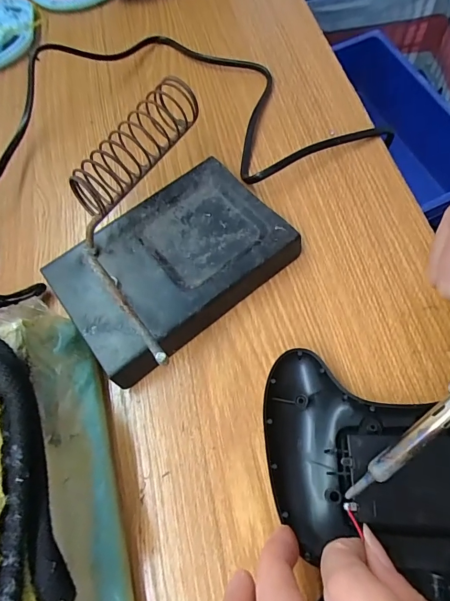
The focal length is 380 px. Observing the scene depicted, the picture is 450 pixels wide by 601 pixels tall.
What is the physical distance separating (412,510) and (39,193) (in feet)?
0.96

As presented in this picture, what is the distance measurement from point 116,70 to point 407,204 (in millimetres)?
258

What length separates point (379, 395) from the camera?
0.19 metres

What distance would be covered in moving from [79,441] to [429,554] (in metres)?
0.16

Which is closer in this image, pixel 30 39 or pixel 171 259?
pixel 171 259

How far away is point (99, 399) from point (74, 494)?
0.04 metres

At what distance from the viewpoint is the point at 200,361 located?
21.0 centimetres

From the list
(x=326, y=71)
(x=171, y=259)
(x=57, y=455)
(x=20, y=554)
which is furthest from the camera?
(x=326, y=71)

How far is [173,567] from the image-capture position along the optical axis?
0.17 m

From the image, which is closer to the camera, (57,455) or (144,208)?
(57,455)

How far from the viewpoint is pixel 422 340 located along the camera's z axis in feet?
0.66

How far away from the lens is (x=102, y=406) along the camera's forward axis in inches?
7.75

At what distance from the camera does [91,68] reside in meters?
0.33

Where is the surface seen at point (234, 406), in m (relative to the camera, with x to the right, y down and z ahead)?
(0.005, 0.055, 0.198)

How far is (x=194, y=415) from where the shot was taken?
0.649 ft

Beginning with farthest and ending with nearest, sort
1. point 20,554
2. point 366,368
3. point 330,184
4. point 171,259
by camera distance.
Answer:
point 330,184 > point 171,259 > point 366,368 > point 20,554

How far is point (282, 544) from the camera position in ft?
0.46

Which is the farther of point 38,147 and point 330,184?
point 38,147

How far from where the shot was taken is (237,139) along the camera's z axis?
276mm

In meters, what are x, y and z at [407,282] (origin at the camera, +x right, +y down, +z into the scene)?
(0.103, -0.010, 0.215)

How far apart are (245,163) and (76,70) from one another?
0.610 feet

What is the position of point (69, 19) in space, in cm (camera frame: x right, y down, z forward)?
(-14.9, -27.0, 36.7)

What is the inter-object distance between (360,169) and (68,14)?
32.9cm
